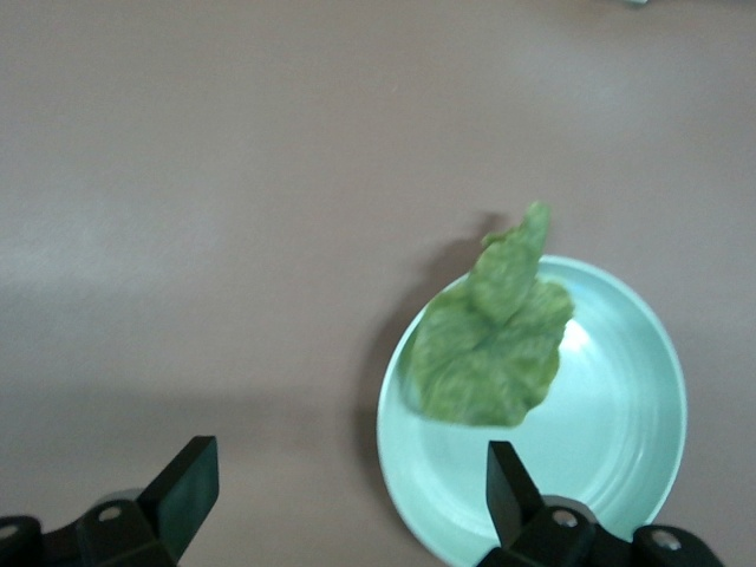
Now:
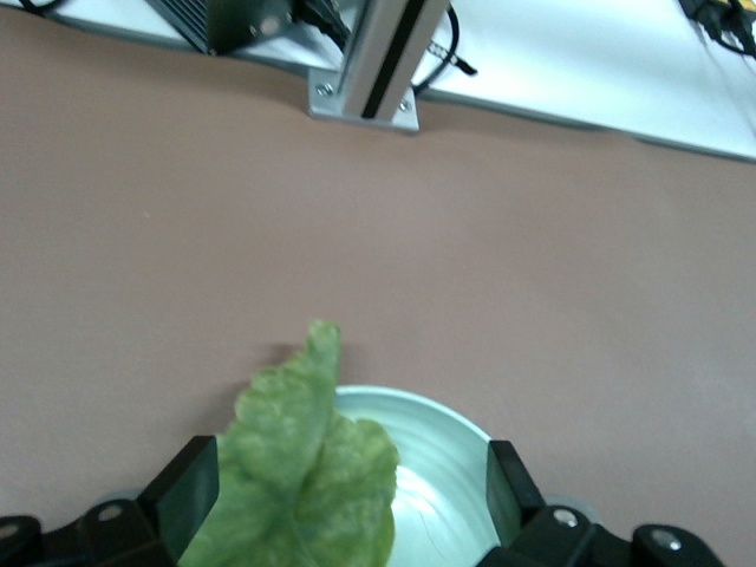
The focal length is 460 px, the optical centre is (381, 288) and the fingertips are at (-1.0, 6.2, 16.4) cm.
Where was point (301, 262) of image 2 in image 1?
[517, 142]
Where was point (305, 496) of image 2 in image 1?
[504, 328]
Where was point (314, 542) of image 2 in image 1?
[504, 358]
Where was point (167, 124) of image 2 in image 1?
out of view
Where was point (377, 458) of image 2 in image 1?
[557, 312]
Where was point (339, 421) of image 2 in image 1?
[534, 281]
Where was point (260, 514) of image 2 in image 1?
[476, 334]
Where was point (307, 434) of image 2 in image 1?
[519, 289]
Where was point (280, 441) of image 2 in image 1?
[501, 291]
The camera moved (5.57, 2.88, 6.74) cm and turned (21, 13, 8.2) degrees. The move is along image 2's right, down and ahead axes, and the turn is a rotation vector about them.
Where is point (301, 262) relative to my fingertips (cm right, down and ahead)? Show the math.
In image 1: (517, 142)
Lens distortion: small
Without the rotation = (517, 142) rotated by (-21, -13, -8.2) degrees = (396, 308)
Disparity in x = 396 − 301 = 95 px
Pixels from centre = 396 − 381 = 15 px
Depth = (focal length × move right − pixels from centre × move ahead) / disparity = (460 × 5.57 − 15 × 6.74) / 95 = (2562.2 − 101.1) / 95 = 2461.1 / 95 = 25.9 cm
Right of the camera = (x − centre x) × depth / focal length = (301 − 381) × 25.9 / 460 = -4.5 cm
Down from the camera = (y − centre y) × depth / focal length = (262 − 288) × 25.9 / 460 = -1.5 cm
From the fingertips = (right, down, depth) − fingertips = (-4.5, -1.5, 25.9) − (-1.0, 6.2, 16.4) = (-3.5, -7.7, 9.5) cm
Would closing now pinch that exact spot? no
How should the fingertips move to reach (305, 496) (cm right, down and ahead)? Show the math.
In image 1: (504, 328)
Lens distortion: small
Without the rotation = (504, 328) rotated by (-21, -13, -8.2) degrees = (420, 495)
Disparity in x = 420 − 305 = 115 px
Pixels from centre = 420 − 381 = 39 px
Depth = (focal length × move right − pixels from centre × move ahead) / disparity = (460 × 5.57 − 39 × 6.74) / 115 = (2562.2 − 262.86) / 115 = 2299.34 / 115 = 20.0 cm
Right of the camera = (x − centre x) × depth / focal length = (305 − 381) × 20.0 / 460 = -3.3 cm
Down from the camera = (y − centre y) × depth / focal length = (496 − 288) × 20.0 / 460 = 9.0 cm
From the fingertips = (right, down, depth) − fingertips = (-3.3, 9.0, 20.0) − (-1.0, 6.2, 16.4) = (-2.3, 2.8, 3.6) cm
Would closing now pinch that exact spot? no
